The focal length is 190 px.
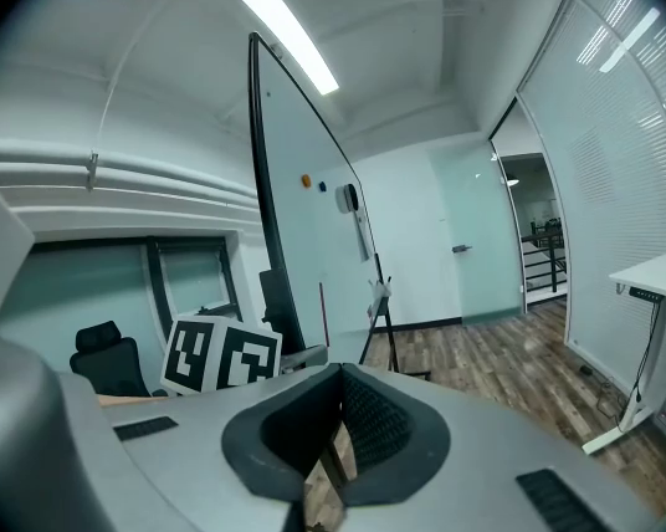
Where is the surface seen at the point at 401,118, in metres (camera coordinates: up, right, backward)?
(2.202, 1.000, -2.280)

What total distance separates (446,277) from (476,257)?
0.457 meters

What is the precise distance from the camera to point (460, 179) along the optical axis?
1.963 metres

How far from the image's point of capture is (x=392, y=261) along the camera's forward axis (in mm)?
2456

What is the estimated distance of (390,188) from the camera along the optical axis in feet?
7.728

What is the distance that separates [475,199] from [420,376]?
83.58 inches

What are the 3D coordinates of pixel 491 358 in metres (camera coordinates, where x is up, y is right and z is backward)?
(-0.851, 1.455, -1.290)

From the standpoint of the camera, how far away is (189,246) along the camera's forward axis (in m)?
1.840

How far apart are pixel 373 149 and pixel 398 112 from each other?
2.370 ft

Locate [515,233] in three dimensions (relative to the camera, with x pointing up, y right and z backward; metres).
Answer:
(0.426, 2.242, -1.733)

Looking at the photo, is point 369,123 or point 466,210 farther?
point 369,123

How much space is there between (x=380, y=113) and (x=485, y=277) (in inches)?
109.48

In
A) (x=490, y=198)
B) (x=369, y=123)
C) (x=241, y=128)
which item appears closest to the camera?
(x=490, y=198)

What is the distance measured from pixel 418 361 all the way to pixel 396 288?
1.023 meters

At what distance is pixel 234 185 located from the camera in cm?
159.0

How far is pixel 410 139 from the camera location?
2.277 m

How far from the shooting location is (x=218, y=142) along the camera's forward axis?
1.883 meters

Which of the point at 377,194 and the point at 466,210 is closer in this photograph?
the point at 466,210

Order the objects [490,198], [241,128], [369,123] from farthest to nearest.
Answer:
[369,123], [241,128], [490,198]

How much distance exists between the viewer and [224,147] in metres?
1.975

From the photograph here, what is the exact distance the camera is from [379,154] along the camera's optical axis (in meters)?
2.365

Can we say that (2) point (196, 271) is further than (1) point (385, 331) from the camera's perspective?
No

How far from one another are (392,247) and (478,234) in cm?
113.5
